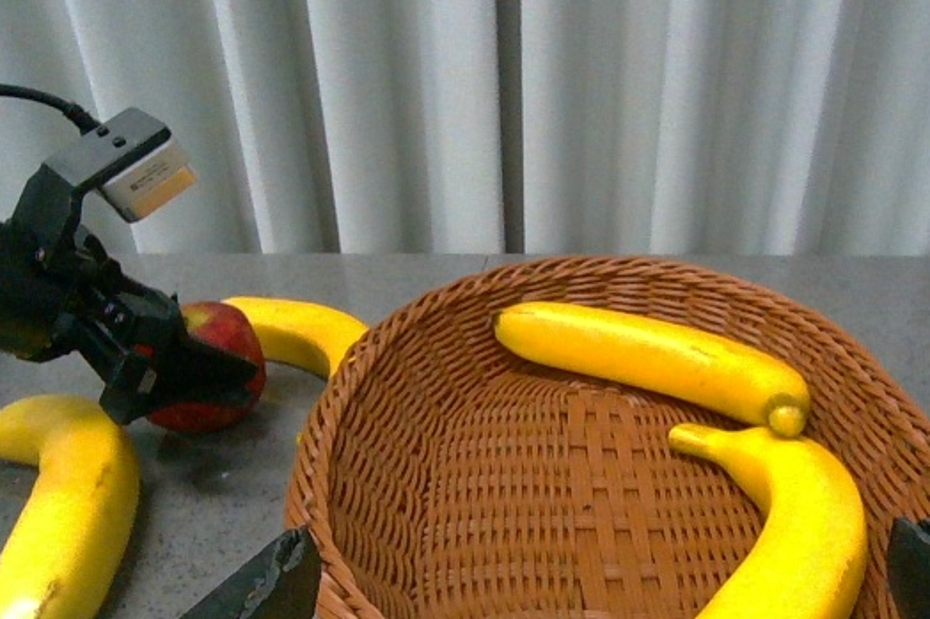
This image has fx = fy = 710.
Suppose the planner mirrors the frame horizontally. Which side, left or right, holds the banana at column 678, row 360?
left

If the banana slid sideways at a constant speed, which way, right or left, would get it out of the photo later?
left

